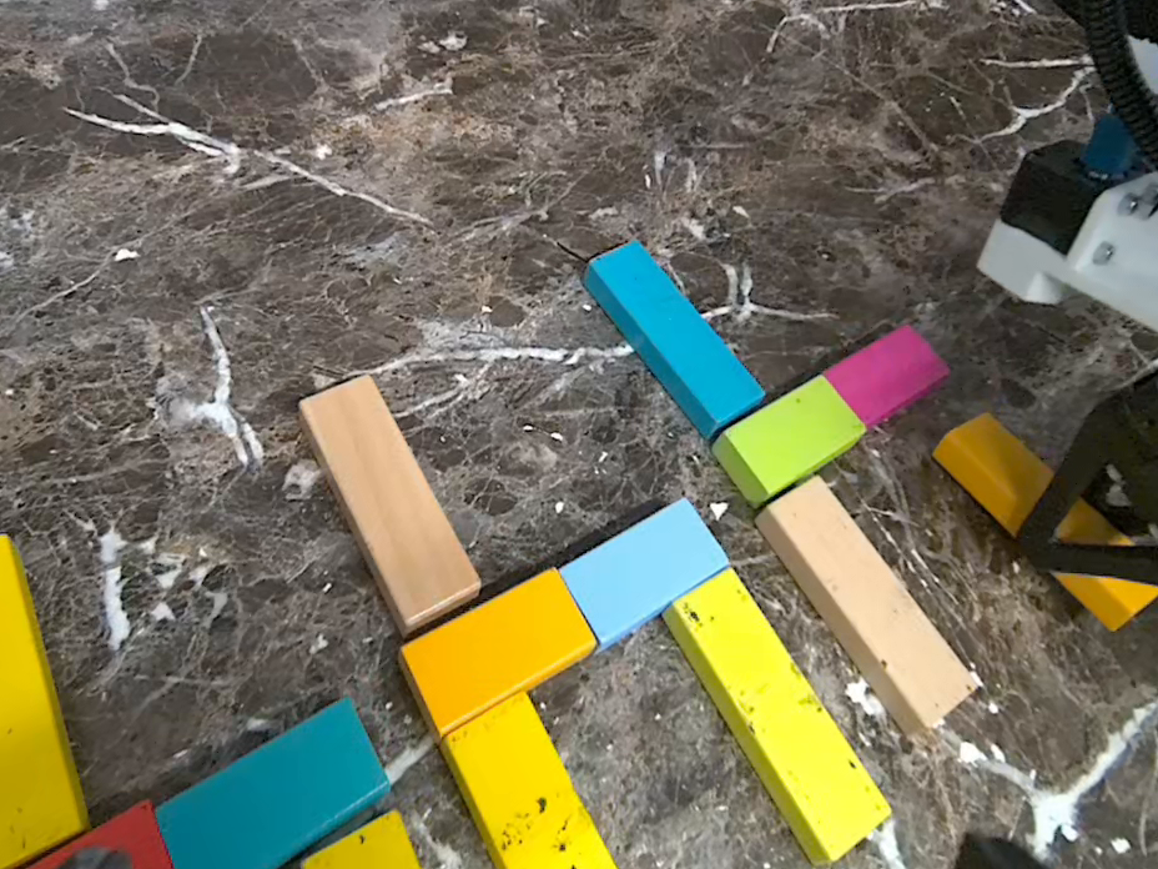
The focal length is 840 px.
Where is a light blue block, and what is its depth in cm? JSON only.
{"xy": [622, 582], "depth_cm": 29.8}
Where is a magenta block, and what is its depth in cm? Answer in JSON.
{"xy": [889, 373], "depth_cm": 37.4}
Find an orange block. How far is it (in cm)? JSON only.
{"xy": [980, 451], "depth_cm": 35.3}
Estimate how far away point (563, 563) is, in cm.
31.2
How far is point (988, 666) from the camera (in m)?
0.325
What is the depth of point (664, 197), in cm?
42.3
